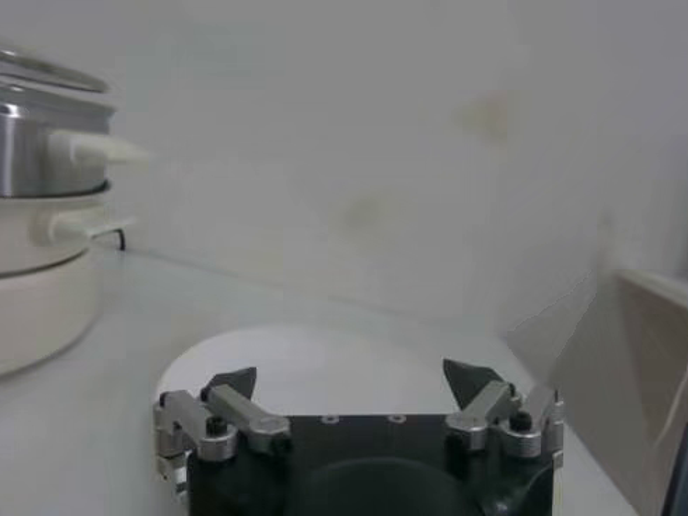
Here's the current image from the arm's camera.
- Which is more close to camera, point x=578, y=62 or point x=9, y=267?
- Point x=9, y=267
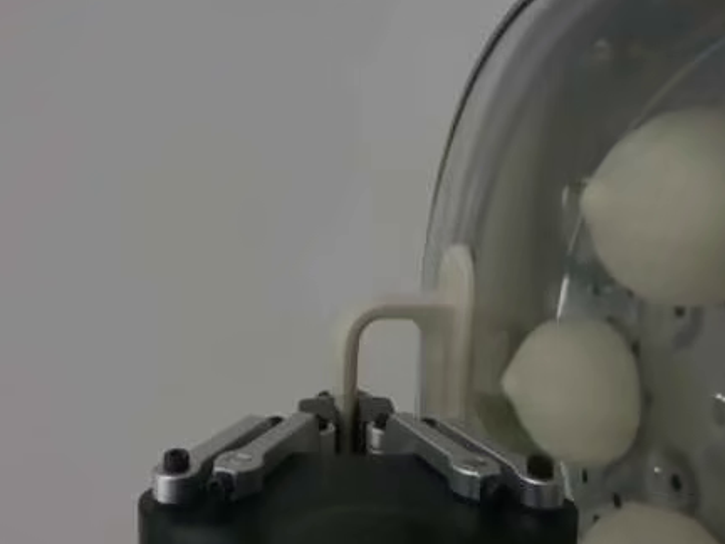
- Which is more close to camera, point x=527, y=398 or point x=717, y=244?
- Point x=717, y=244
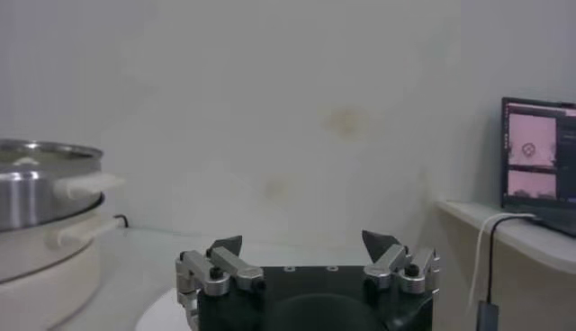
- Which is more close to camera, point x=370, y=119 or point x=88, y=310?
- Point x=88, y=310
